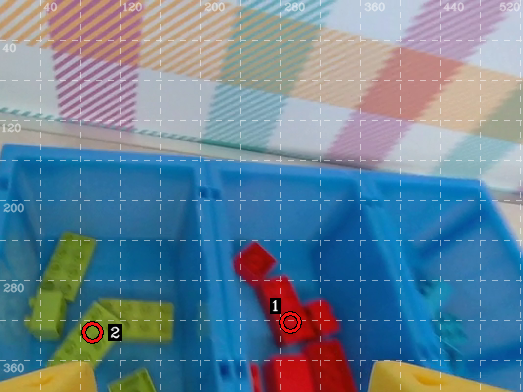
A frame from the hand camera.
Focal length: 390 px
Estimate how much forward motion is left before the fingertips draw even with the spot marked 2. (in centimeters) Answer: around 17.3 cm
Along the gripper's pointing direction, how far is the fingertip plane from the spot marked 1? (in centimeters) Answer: around 22.2 cm
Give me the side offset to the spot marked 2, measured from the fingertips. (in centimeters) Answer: 10.9 cm to the left
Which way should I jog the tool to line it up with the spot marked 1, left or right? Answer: right
